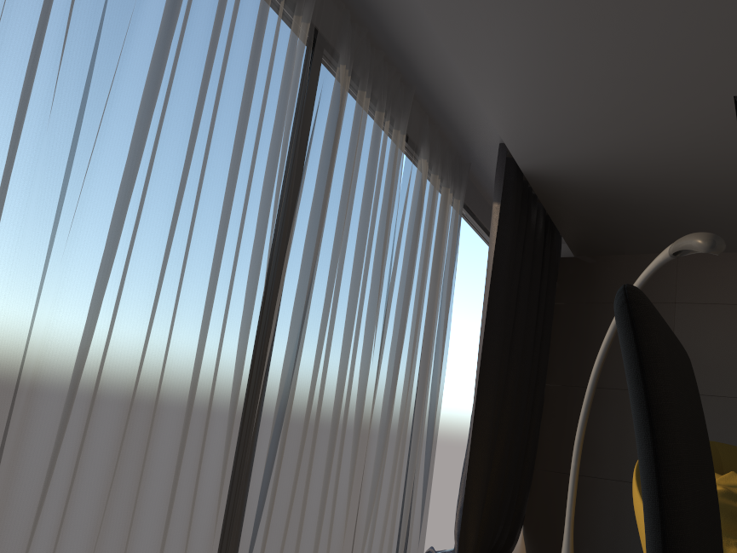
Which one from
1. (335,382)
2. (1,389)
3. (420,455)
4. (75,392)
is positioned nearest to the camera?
(1,389)

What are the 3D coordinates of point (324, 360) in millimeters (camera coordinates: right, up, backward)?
(-198, -378, -3422)

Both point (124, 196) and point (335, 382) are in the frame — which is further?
point (335, 382)

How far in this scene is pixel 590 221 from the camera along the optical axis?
5.32 meters

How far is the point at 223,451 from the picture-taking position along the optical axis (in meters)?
2.71

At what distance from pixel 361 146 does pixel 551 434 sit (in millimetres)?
3409

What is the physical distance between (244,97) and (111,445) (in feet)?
4.17

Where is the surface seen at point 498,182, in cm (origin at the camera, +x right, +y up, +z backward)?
(81, 58, -461)

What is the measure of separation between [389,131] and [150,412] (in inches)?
84.7

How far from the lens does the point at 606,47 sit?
10.2 feet

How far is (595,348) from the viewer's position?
597 cm

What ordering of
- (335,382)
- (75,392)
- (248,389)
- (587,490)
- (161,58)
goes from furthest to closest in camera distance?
1. (587,490)
2. (335,382)
3. (248,389)
4. (161,58)
5. (75,392)

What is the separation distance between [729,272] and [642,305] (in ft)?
17.7

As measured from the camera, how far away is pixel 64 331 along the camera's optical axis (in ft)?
6.88

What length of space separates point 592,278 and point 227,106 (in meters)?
4.20

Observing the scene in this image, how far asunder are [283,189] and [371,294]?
950 mm

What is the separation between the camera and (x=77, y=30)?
82.8 inches

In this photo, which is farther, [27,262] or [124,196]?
[124,196]

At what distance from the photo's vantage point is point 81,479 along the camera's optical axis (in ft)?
7.22

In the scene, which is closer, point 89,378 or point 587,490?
point 89,378

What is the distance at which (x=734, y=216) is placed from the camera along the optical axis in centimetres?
479

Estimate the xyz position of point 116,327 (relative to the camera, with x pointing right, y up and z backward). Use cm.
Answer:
(-75, -15, -231)

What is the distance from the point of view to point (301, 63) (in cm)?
307
